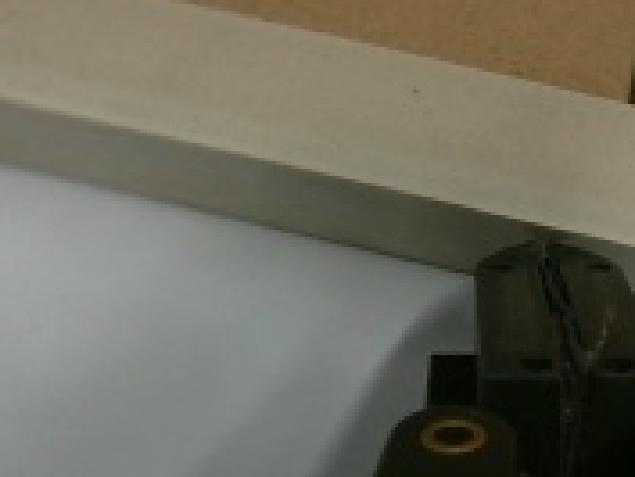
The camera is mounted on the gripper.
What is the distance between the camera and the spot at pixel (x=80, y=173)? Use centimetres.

13.7 centimetres.

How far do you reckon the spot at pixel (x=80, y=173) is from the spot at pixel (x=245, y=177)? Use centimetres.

2.8 centimetres.

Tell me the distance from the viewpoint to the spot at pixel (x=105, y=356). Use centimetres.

11.7 centimetres.

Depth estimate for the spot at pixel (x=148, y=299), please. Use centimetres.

12.0 centimetres.

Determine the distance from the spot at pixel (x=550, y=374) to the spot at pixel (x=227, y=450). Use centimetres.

5.1 centimetres.

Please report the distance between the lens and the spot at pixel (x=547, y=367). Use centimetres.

7.7 centimetres.

